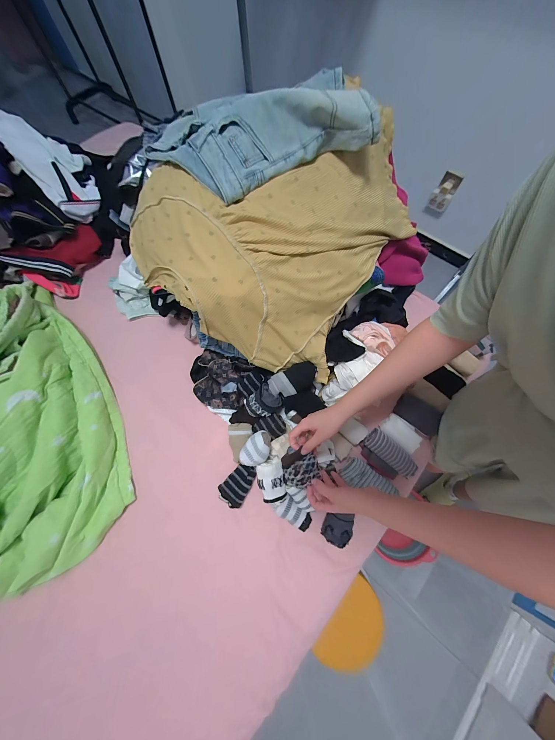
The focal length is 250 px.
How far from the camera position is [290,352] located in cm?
60.2

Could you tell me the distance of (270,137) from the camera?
45.5 centimetres

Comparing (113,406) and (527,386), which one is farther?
(113,406)

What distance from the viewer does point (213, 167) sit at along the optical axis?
18.30 inches

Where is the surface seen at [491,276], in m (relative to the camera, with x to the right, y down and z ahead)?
(0.223, -0.097, 0.262)

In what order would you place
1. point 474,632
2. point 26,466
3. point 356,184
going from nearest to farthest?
1. point 356,184
2. point 26,466
3. point 474,632

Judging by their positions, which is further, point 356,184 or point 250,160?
point 356,184

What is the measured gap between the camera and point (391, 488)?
573 millimetres

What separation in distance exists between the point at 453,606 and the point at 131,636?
127.7cm

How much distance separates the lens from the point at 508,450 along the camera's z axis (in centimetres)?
42.6

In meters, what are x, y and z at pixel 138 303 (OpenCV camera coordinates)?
(-0.429, -0.204, 0.776)

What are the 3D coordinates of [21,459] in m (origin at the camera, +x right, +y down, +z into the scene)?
(-0.589, 0.207, 0.581)

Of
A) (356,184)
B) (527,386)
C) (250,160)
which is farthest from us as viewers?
(356,184)

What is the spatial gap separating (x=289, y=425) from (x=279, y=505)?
183 millimetres

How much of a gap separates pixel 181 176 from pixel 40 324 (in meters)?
0.557

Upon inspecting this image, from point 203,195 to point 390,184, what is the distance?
0.454 metres

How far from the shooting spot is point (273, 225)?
47.4 cm

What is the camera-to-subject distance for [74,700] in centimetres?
47.9

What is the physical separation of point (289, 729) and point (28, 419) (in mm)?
1443

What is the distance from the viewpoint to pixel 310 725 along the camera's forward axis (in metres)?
0.966

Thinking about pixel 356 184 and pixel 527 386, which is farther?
pixel 356 184

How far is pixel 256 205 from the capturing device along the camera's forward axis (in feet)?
1.536

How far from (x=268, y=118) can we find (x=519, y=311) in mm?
500
